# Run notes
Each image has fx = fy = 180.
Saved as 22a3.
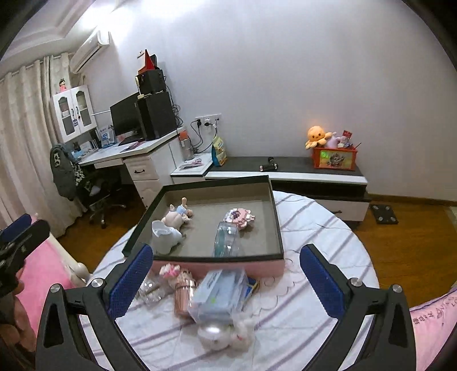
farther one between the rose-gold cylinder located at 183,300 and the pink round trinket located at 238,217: the pink round trinket
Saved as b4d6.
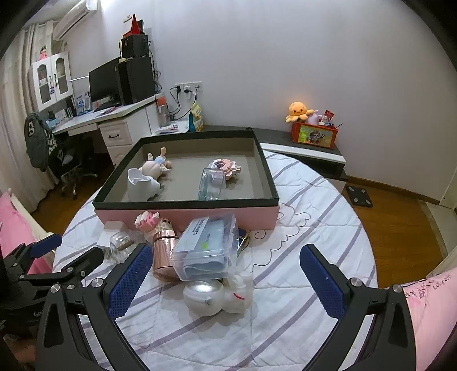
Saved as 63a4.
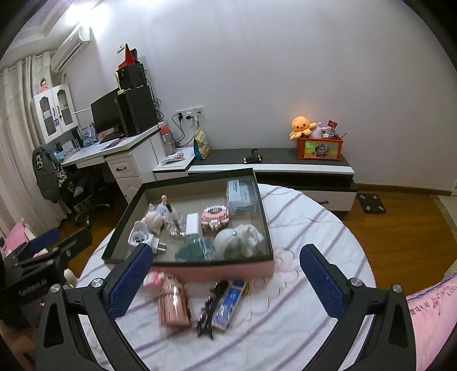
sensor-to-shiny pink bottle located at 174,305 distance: 18.6 cm
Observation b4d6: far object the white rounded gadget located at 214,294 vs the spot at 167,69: the spot at 167,69
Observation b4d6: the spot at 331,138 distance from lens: 105.8 cm
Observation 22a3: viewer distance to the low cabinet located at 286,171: 115.9 cm
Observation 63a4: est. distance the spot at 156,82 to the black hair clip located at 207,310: 162.5 cm
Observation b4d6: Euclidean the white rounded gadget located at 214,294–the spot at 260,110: 138.7 cm
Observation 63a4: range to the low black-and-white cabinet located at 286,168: 107.1 cm
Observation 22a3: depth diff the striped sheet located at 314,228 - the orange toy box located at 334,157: -72.5 cm
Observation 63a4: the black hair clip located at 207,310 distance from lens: 20.2 cm
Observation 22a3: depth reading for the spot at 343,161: 102.9 cm
